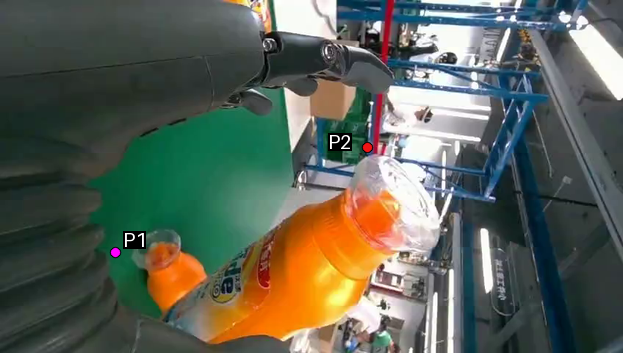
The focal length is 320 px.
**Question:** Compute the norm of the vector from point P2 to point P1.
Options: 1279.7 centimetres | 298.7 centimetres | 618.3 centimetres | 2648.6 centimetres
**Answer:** 298.7 centimetres

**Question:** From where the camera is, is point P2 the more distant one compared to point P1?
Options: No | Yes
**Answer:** Yes

